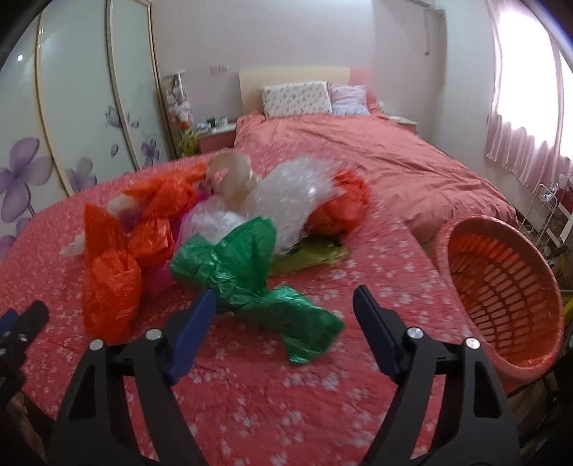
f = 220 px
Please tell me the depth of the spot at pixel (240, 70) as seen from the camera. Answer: 1.79 m
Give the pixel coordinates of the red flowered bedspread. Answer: (250, 412)
